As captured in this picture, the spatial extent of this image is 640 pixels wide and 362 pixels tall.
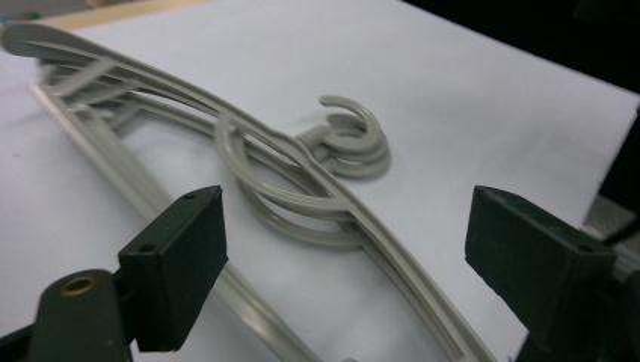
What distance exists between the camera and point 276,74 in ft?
1.146

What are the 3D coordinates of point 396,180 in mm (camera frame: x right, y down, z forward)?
(61, -1, 265)

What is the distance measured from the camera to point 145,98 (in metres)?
0.274

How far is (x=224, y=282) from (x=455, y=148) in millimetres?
231

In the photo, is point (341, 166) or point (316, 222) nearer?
point (316, 222)

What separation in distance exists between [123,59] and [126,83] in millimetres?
19

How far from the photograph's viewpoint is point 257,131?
246 millimetres

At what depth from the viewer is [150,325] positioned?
6.7 centimetres

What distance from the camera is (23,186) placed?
0.220 metres

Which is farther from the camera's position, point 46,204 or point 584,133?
point 584,133

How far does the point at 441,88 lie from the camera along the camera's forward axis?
368 mm

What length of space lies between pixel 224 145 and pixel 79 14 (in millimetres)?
380

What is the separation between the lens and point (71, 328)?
0.051m

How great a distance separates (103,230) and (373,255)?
17.3cm

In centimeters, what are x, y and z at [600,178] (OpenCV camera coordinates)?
(25.1, -0.2, 29.2)

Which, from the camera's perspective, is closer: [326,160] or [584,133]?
[326,160]

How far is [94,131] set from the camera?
23.6 cm
